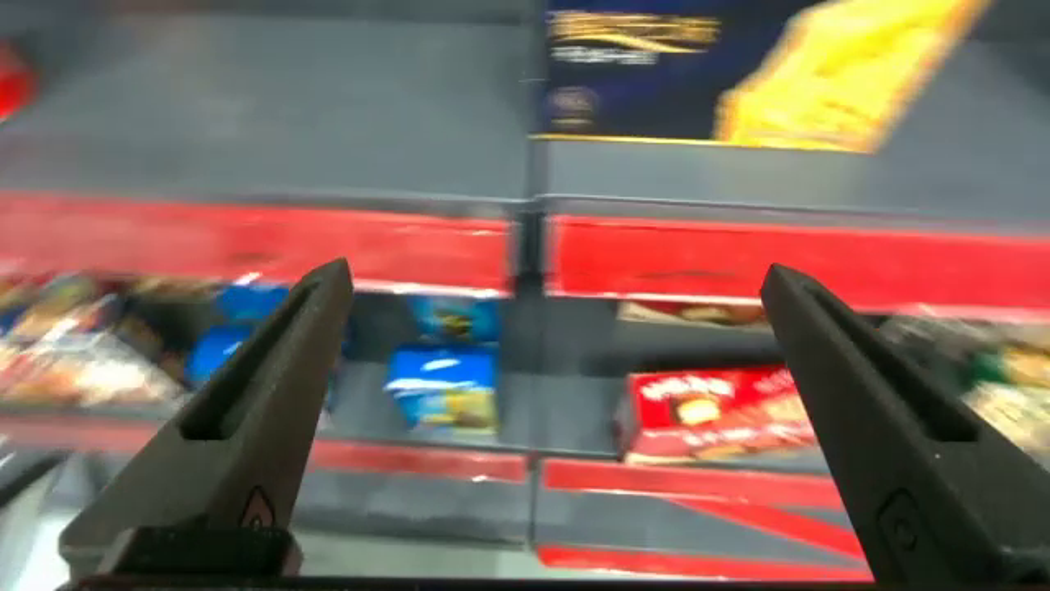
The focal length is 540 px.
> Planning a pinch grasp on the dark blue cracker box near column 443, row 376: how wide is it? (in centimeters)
9.4 centimeters
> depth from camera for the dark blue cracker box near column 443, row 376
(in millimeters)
460 millimeters
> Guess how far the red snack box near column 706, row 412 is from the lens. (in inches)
18.0 inches
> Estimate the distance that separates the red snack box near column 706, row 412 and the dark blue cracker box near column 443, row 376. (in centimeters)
22.8 centimeters
